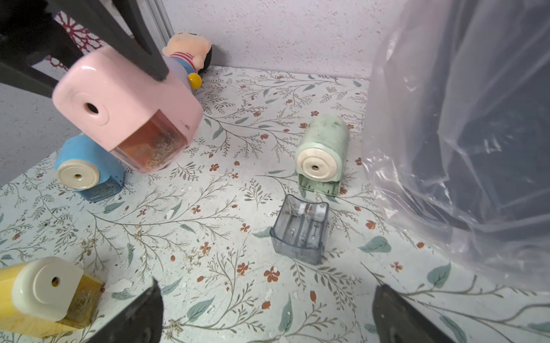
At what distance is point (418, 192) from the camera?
219 millimetres

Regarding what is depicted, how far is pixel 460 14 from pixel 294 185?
233 mm

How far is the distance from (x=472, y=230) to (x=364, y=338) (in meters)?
0.128

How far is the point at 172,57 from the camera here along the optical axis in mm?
540

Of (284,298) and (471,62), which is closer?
(471,62)

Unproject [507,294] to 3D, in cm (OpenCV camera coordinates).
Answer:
(21.7, 10.8, 21.1)

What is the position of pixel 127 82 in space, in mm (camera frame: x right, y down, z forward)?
(-97, -54, 144)

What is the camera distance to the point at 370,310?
216 millimetres

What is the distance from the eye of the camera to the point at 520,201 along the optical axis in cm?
15.4

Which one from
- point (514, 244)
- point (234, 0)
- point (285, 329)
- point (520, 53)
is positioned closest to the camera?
point (520, 53)

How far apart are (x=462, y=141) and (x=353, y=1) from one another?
16.68 inches

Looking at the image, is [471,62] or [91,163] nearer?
[471,62]

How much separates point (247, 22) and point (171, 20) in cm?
27.8

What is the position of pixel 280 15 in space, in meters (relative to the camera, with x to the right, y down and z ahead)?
(0.011, -0.349, 0.538)

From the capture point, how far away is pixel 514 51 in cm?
12.4

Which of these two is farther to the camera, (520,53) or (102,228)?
(102,228)

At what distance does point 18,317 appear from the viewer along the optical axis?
0.646ft

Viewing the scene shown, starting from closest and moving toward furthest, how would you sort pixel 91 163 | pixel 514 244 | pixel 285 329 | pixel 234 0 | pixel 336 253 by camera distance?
pixel 514 244 → pixel 285 329 → pixel 336 253 → pixel 91 163 → pixel 234 0

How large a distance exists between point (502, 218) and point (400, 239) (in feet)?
0.340

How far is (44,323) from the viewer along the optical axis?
214mm

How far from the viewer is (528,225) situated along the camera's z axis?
0.159 m

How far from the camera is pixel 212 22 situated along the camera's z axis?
0.626 metres

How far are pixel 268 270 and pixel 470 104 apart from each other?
22.6 cm
